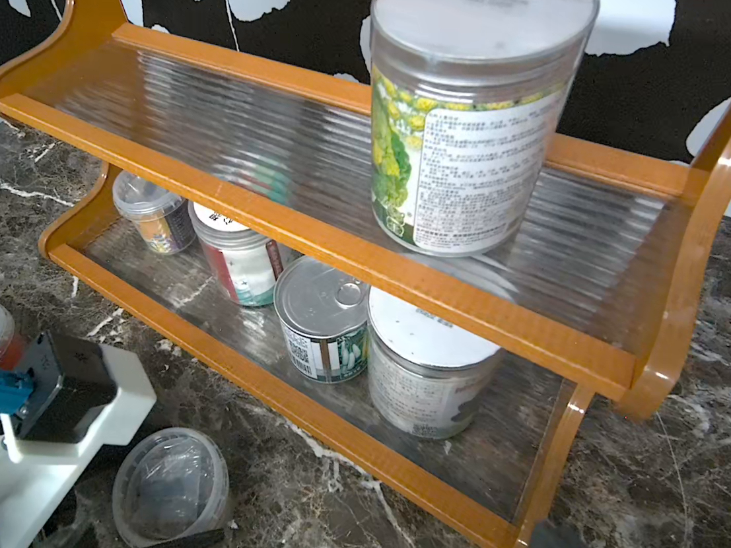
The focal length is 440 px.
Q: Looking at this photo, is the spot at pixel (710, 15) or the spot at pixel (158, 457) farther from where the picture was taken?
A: the spot at pixel (710, 15)
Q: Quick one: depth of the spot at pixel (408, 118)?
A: 18.9 cm
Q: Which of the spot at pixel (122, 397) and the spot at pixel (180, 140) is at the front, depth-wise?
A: the spot at pixel (122, 397)
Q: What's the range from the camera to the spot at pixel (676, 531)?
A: 30.7 cm
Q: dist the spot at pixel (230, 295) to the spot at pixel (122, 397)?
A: 21.1 cm
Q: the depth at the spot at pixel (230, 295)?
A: 39.0 cm
